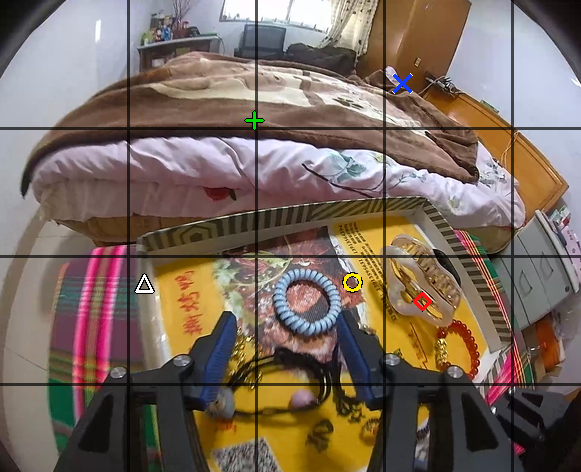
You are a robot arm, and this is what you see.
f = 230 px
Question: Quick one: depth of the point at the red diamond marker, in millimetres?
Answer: 174 mm

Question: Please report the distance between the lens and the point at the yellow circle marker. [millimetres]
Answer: 194 mm

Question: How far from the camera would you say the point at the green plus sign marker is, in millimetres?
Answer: 472 mm

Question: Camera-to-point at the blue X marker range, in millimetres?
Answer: 1441 mm

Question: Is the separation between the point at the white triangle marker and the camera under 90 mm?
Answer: no

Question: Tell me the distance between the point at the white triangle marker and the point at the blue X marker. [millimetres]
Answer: 2159 mm

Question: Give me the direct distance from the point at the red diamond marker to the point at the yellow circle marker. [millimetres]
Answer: 69 mm

